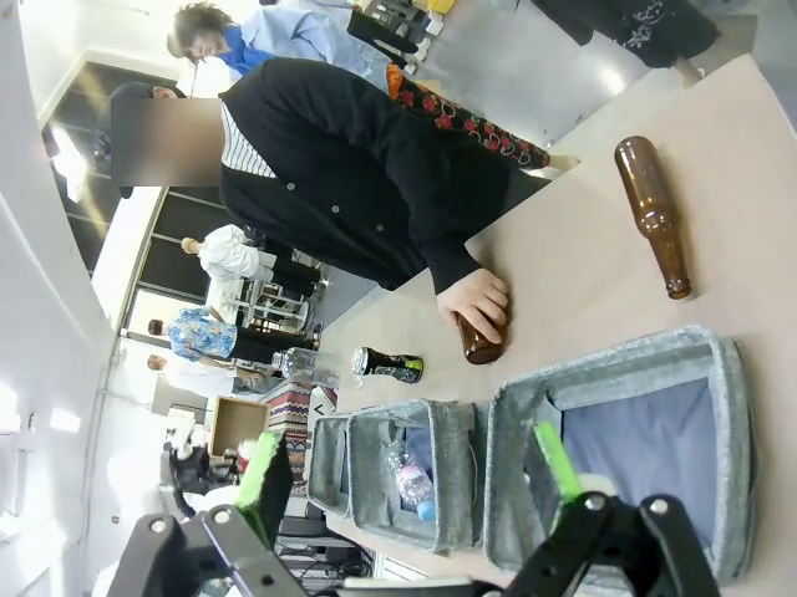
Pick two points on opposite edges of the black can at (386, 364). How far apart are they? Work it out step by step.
Physical span ~ 13.3 cm
Opposite edges: (354, 360), (422, 370)
Apparent span = sqrt((422 - 354)**2 + (370 - 360)**2) = 69 px
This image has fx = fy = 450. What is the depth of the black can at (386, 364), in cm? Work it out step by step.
Distance = focal length * physical span / apparent span = 450 * 13.3 / 69 = 86.7 cm
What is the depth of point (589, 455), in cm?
45.4
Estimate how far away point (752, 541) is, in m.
0.254
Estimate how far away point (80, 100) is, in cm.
357.1
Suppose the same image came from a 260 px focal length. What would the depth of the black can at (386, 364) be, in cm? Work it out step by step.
Distance = focal length * physical span / apparent span = 260 * 13.3 / 69 = 50.1 cm
